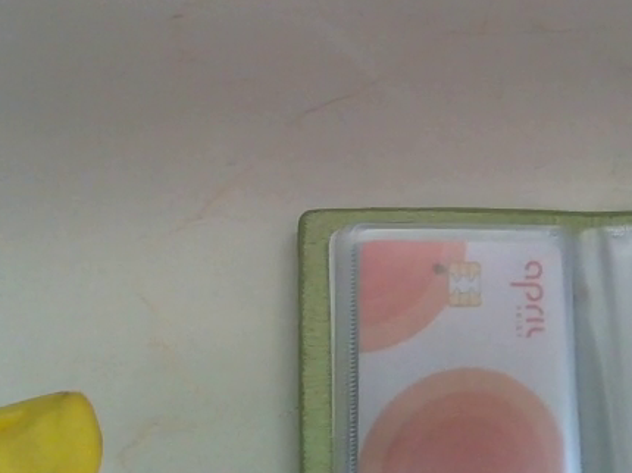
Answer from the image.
From the spot at pixel 451,329, how far is the spot at pixel 190,127?
1: 6 inches
2: 4 inches
Answer: 2
From the spot at pixel 181,69, how far is the spot at pixel 466,130?
1: 13 inches
2: 6 inches
3: 3 inches
Answer: 3
From the spot at pixel 362,152, how far is the spot at pixel 500,263? Round it.
Answer: 2 inches
what is distance of the spot at pixel 500,263 to the camera
1: 10 inches
2: 4 inches
3: 6 inches
4: 2 inches
Answer: 3
How far away does the spot at pixel 181,69 sit from the point where this was shot?
1: 3 inches
2: 1 inch
3: 6 inches
4: 2 inches
Answer: 3
what depth is the spot at pixel 190,127 at
1: 13 inches
2: 6 inches
Answer: 2
